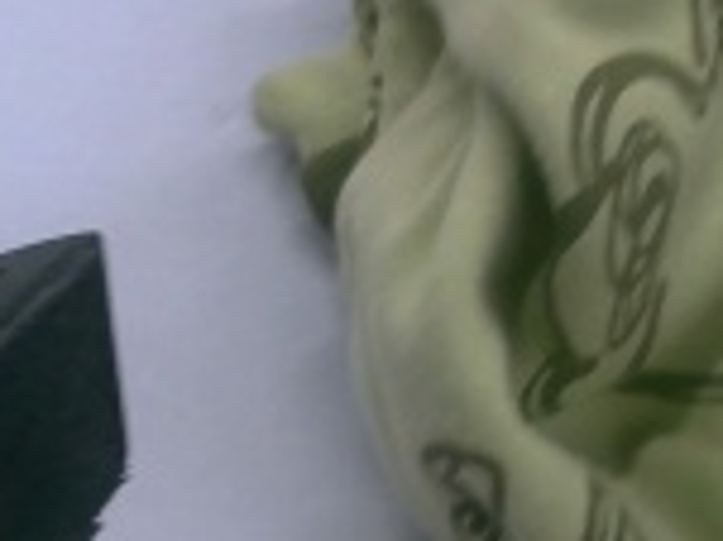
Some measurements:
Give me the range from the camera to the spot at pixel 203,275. Approximately 17.5 cm.
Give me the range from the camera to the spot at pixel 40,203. Depth: 18.0 cm.
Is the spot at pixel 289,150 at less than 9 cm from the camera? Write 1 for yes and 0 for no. 0
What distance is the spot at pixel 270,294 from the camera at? I'd say 17.4 cm.
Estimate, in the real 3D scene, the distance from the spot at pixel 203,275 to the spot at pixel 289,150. roughly 3.2 cm
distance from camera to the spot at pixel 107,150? About 18.8 cm.
